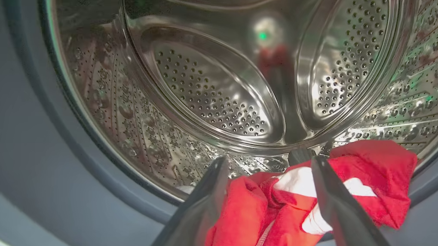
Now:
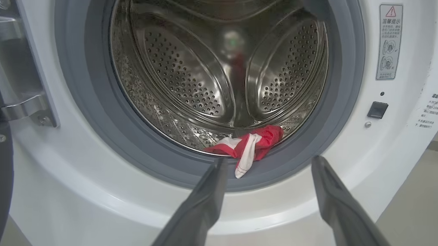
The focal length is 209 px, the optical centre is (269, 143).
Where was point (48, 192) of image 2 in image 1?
out of view
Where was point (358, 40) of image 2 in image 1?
out of view
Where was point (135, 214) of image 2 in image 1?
out of view
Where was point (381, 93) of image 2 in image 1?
out of view
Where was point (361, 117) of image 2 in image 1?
out of view
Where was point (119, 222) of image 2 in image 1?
out of view
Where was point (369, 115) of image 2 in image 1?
out of view
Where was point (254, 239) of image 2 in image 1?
out of view
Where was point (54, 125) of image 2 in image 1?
out of view
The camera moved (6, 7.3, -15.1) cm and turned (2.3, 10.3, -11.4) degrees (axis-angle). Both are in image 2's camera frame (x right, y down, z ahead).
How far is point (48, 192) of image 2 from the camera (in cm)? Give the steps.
Match in image 1: out of view, so can't triangulate
Depth ≈ 26.7 cm
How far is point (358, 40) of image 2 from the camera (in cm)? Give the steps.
Match in image 1: out of view, so can't triangulate
Depth ≈ 22.6 cm
